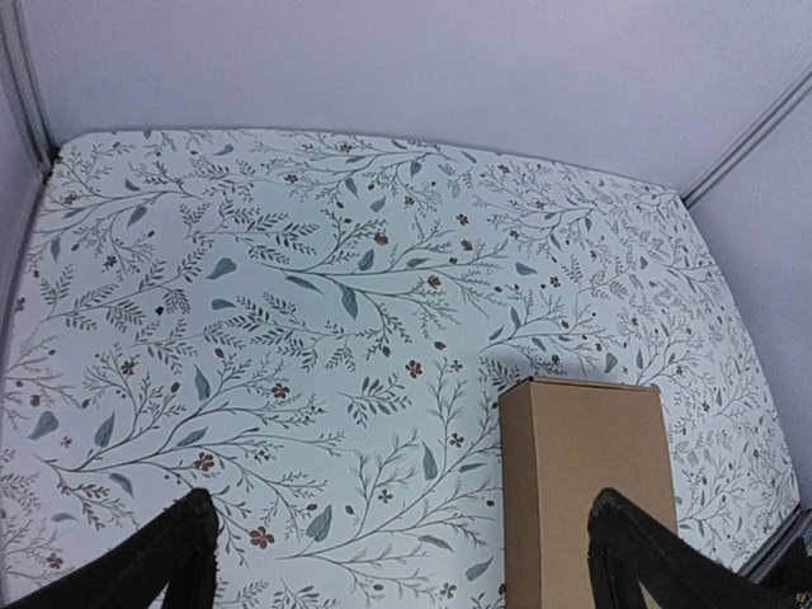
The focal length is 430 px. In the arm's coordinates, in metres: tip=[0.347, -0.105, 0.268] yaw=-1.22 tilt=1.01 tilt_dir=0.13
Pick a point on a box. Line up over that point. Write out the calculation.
Box: pixel (579, 438)
Going straight down, the gripper lands at: (297, 525)
Offset right in the image ≈ 0.237 m
Offset up in the image ≈ 0.072 m
Image right, in the arm's axes = (cos(yaw), sin(yaw)) = (cos(-1.22), sin(-1.22)) = (0.344, -0.939)
Image up, in the arm's axes = (-sin(yaw), cos(yaw)) = (0.939, 0.344)
Move = offset right · image right + offset up · image up = 0.237 · (0.344, -0.939) + 0.072 · (0.939, 0.344) = (0.149, -0.198) m
Goal = tip + move = (0.347, -0.105) + (0.149, -0.198) = (0.496, -0.303) m
Distance to move = √(0.149² + (-0.198)²) = 0.248 m
Lined up before the move (within 0.02 m)? 0.248 ≥ 0.02, so no
